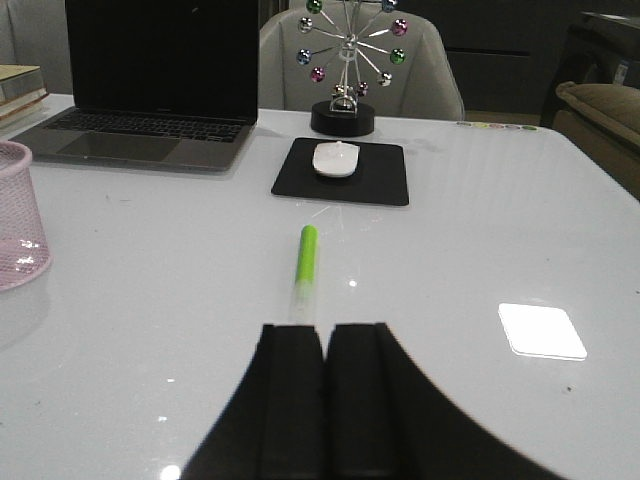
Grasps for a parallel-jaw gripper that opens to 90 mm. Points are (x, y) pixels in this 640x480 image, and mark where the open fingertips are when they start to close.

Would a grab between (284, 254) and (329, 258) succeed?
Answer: Yes

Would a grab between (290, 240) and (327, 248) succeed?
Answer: Yes

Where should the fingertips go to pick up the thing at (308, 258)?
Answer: [[286, 258], [326, 260]]

